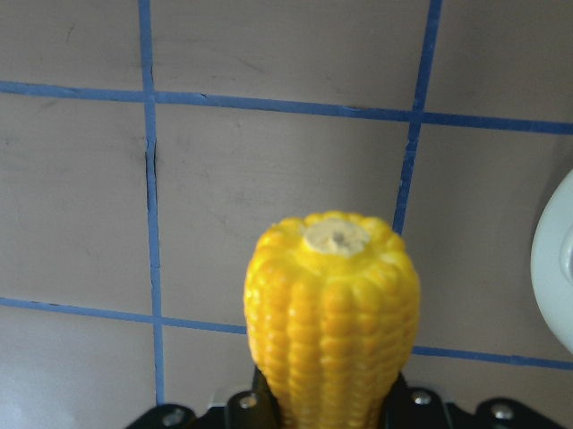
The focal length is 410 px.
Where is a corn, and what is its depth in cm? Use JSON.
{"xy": [333, 288], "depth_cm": 9.7}
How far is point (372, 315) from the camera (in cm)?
9.7
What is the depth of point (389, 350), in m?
0.104
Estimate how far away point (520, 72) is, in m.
0.340
